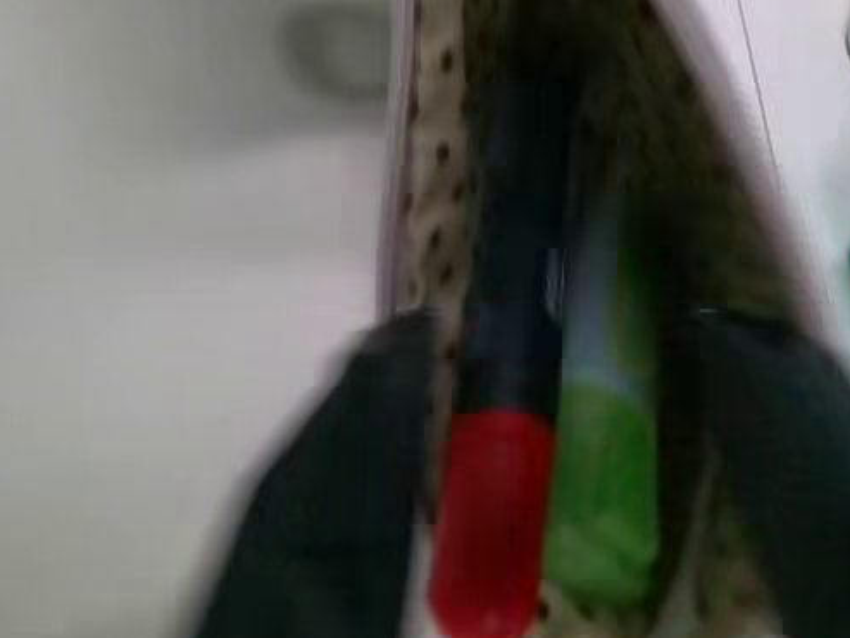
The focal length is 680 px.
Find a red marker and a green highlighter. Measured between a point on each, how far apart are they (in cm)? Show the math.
Red marker: pixel (504, 433), depth ≈ 10.6 cm
Green highlighter: pixel (609, 457), depth ≈ 10.7 cm
Difference in the image plane ≈ 1.7 cm
Depth difference = 10.7 - 10.6 = 0.1 cm
Straight-line distance = √(difference in the image plane² + depth difference²) = √(1.7² + 0.1²) = 1.7 cm
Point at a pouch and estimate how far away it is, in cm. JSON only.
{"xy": [430, 88], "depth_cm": 12.8}
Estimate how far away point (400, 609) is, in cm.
7.0
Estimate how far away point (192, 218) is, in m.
0.140
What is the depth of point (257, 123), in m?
0.152
